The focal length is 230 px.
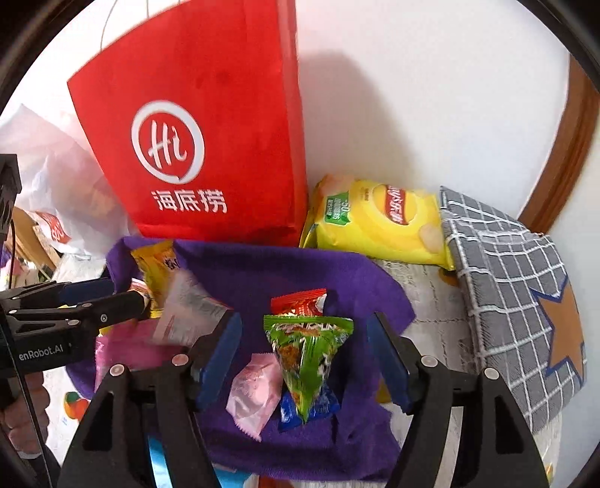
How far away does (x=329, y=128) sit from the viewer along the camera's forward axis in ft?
0.862

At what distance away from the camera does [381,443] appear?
125 mm

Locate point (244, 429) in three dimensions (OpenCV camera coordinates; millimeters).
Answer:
(-45, 131, 133)

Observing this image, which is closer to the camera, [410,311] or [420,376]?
[420,376]

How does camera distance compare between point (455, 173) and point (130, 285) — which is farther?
point (455, 173)

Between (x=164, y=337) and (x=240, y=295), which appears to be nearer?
(x=164, y=337)

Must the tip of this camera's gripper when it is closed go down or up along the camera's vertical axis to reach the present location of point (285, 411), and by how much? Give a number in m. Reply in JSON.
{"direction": "down", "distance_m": 0.083}

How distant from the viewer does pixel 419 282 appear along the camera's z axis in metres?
0.242

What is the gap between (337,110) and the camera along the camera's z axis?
0.801 feet

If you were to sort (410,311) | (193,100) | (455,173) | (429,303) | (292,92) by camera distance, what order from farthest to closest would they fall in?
(455,173) → (429,303) → (410,311) → (292,92) → (193,100)

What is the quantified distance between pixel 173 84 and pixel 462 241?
302 millimetres

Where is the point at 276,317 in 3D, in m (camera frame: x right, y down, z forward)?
(-0.023, 0.052, 0.187)

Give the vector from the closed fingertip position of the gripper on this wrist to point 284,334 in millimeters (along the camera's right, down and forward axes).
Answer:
(-16, 19, 27)

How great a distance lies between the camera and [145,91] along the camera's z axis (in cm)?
11.3

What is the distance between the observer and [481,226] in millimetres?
261

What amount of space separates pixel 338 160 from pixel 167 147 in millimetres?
218

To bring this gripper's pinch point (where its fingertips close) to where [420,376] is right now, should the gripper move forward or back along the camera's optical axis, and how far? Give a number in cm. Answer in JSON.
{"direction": "back", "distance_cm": 6.2}

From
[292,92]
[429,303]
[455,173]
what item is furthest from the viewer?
[455,173]

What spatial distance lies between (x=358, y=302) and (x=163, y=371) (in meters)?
0.171

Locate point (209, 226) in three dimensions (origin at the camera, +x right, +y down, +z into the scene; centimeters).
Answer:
(-10.3, -3.0, 23.2)

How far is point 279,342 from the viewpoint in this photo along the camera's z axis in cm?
15.2

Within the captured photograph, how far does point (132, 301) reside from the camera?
12.2 centimetres

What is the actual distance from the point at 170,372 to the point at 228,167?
0.515 feet

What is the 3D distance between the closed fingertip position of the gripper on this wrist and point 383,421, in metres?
0.102

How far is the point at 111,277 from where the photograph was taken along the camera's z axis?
0.221 meters

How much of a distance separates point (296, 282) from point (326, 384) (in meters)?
0.109

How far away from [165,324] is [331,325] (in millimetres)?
142
